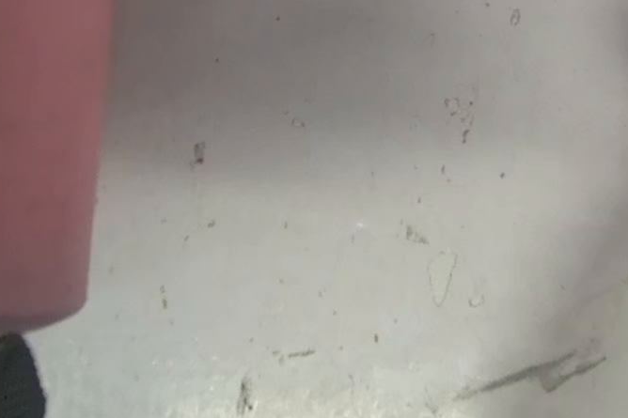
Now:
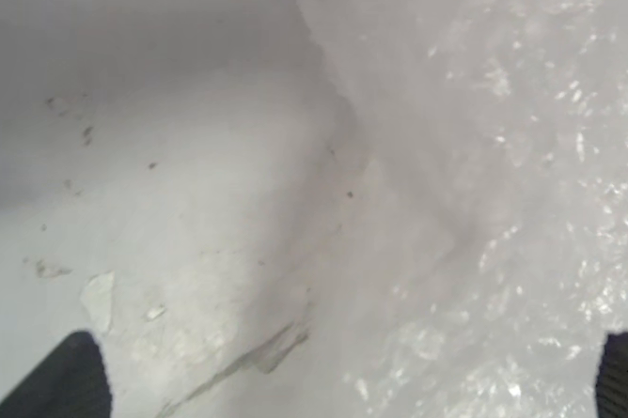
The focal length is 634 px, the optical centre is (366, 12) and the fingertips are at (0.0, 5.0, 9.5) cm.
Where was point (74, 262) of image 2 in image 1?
[432, 236]
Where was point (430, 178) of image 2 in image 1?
out of view
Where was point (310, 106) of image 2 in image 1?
[626, 163]
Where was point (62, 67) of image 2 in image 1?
[461, 77]
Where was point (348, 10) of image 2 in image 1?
out of view
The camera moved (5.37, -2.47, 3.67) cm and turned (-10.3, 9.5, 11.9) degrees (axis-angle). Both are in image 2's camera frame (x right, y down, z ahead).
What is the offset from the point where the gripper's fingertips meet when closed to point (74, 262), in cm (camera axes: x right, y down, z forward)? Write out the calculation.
In image 1: (432, 236)
Lens distortion: small
Without the rotation = (432, 236) rotated by (10.3, -9.5, -11.9) degrees = (358, 107)
Parallax in x = 358 - 74 = 284 px
Pixels from centre = 358 - 366 = -8 px
Depth = (focal length * move right - pixels from centre * move ahead) / parallax = (634 * 5.37 - (-8) * 3.67) / 284 = (3404.58 - (-29.36)) / 284 = 3433.94 / 284 = 12.1 cm
Right of the camera ≈ -5.6 cm
Down from the camera ≈ 4.5 cm
From the fingertips = (right, down, depth) - fingertips = (-5.6, 4.5, 12.1) - (0.0, 5.0, 9.5) = (-5.6, -0.5, 2.6) cm
Between the fingers? no
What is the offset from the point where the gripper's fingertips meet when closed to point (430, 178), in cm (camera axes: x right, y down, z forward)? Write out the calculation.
In image 1: out of view, so can't triangulate
Depth ≈ 15.0 cm
Right of the camera ≈ 1.5 cm
Down from the camera ≈ 3.7 cm
From the fingertips = (right, down, depth) - fingertips = (1.5, 3.7, 15.0) - (0.0, 5.0, 9.5) = (1.5, -1.3, 5.5) cm
Between the fingers? no
